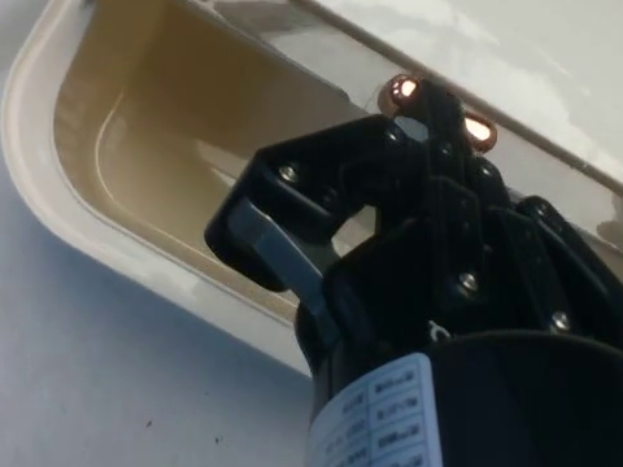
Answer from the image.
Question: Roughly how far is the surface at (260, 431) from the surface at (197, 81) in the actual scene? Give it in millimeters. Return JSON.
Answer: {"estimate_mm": 235}

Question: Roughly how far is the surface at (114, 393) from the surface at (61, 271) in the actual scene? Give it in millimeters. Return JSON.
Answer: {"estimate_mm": 86}

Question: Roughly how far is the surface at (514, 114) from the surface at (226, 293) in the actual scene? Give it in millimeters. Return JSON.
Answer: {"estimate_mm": 175}

